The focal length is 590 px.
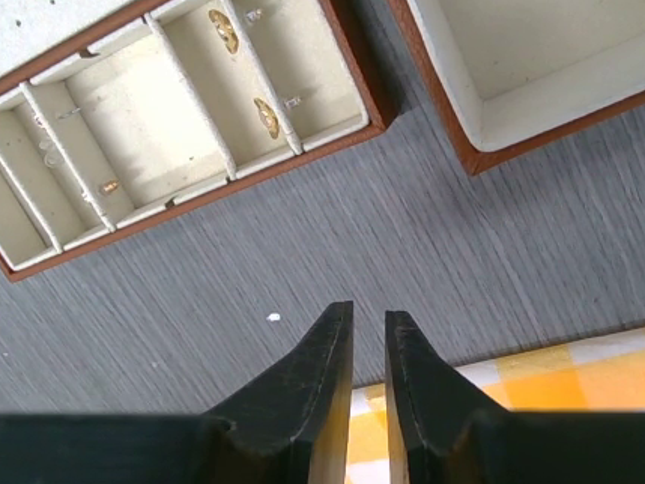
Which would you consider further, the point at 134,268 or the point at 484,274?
the point at 134,268

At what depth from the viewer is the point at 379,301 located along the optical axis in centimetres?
21.9

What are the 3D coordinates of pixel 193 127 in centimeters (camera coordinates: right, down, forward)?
(-4.4, -3.9, 20.8)

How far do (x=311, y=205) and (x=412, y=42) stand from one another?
3.68 inches

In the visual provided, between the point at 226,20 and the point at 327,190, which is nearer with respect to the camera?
the point at 226,20

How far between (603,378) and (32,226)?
21.7 cm

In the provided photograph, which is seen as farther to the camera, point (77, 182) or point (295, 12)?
point (77, 182)

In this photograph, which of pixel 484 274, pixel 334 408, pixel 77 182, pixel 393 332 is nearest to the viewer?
pixel 334 408

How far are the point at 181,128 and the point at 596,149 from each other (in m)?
0.138

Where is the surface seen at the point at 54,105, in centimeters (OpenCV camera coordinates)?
(-8.8, -4.5, 20.4)

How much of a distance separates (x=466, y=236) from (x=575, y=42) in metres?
0.070

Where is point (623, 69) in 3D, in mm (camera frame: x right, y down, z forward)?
(70, -40, 130)

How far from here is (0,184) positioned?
22.6 centimetres

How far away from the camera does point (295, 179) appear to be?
0.209 metres

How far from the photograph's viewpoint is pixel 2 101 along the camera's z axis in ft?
0.665

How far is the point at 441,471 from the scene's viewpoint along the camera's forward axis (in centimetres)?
4.3

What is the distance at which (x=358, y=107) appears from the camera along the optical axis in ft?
0.618

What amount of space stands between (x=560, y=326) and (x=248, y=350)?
12.2cm

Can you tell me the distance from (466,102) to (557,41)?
0.058 metres

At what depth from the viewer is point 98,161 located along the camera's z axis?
0.217 m

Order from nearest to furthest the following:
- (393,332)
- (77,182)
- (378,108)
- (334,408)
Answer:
(334,408) < (393,332) < (378,108) < (77,182)

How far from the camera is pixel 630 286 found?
0.625ft

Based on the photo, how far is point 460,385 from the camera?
9.1 centimetres
